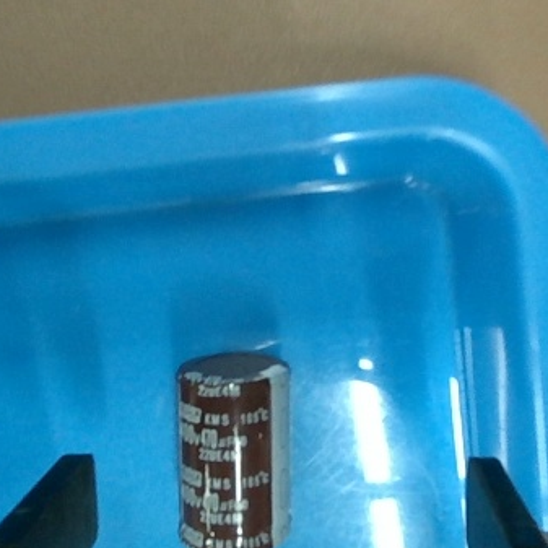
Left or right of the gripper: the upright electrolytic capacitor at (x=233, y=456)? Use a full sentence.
Relative to my fingers, the upright electrolytic capacitor at (x=233, y=456) is on my left.

